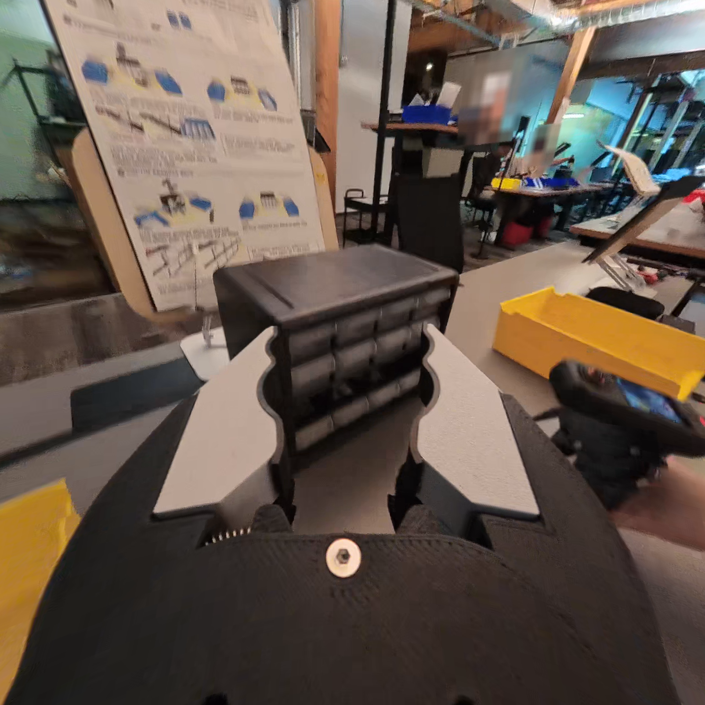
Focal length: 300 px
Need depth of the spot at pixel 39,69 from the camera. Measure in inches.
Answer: 157.1 inches
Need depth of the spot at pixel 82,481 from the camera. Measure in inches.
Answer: 13.5 inches
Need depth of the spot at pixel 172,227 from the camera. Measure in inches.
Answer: 15.4 inches
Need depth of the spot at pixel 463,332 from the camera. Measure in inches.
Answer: 27.5 inches
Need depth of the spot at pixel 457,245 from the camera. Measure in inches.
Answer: 52.5 inches
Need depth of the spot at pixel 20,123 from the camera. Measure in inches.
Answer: 160.5 inches
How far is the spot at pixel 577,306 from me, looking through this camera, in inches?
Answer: 25.7 inches
